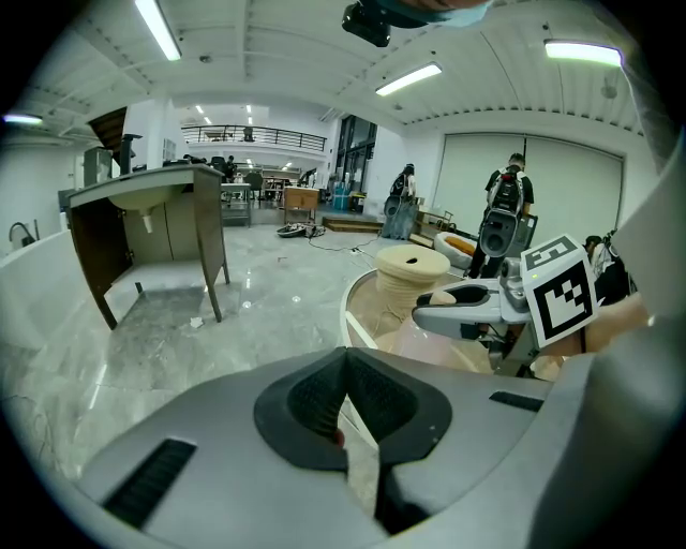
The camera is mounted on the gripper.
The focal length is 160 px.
Input: Nearer to camera: point (285,208), or point (233,282)?
Output: point (233,282)
Input: what depth is point (431,134) at
Give it in metres.
Output: 2.8
Input: depth of point (341,238)
Give it in metres.
Output: 2.7
Input: What distance is there between point (195,290) and point (233,282)? Give it in metres.
Output: 0.3
Input: Checking: how far is point (195,290) from my camera right now? Give it in metres.
Output: 0.9
